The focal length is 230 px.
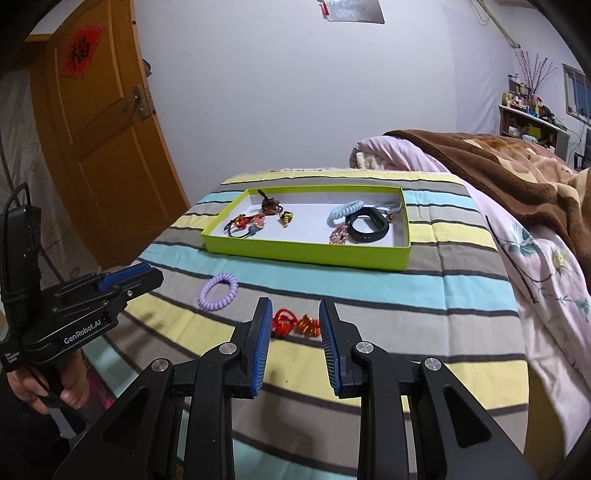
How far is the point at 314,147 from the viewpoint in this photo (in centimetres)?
133.5

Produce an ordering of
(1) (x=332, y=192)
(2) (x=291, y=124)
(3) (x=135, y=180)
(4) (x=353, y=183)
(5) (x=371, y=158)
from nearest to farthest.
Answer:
1. (1) (x=332, y=192)
2. (4) (x=353, y=183)
3. (5) (x=371, y=158)
4. (3) (x=135, y=180)
5. (2) (x=291, y=124)

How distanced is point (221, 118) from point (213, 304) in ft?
4.200

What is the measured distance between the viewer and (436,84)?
107.2cm

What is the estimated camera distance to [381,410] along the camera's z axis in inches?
1.82

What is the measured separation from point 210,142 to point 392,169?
109.7 cm

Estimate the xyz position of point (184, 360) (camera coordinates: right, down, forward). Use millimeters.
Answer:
(-112, 115, 193)

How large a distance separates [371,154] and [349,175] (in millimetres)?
315

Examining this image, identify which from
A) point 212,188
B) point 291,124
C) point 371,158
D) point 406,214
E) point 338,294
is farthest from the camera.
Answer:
point 212,188

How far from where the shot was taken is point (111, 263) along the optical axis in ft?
4.336

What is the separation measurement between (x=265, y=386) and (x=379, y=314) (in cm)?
12.3

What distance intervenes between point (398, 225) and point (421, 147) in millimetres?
454

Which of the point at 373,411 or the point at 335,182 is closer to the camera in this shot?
the point at 373,411

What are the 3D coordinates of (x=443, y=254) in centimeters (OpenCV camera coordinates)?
(18.2, 0.8, 23.2)

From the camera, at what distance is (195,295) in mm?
266

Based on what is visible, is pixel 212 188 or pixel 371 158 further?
pixel 212 188

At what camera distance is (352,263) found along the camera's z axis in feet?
0.818

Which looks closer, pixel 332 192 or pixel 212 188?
pixel 332 192

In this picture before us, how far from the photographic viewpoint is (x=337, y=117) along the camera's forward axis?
1.225 metres

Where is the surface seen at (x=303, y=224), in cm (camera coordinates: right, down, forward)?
(1.5, -3.5, 34.0)

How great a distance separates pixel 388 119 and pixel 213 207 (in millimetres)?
1359

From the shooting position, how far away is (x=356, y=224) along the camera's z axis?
316 mm

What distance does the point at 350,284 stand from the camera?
9.34 inches
